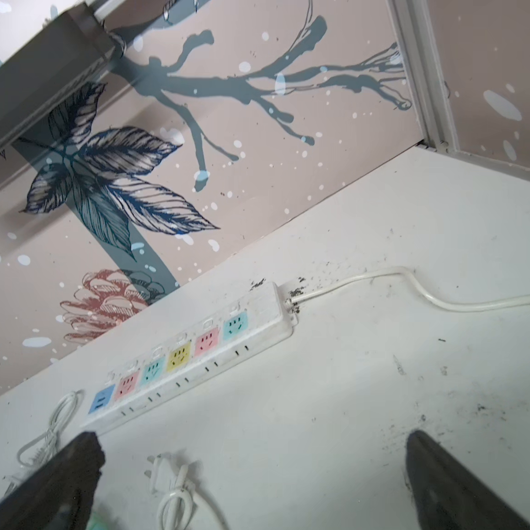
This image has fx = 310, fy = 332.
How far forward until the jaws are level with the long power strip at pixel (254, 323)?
0.231 m
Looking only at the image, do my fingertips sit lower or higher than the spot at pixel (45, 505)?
higher
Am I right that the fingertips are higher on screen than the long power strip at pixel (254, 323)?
no
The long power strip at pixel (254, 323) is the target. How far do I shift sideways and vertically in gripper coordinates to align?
right: 0.007 m, down: 0.125 m
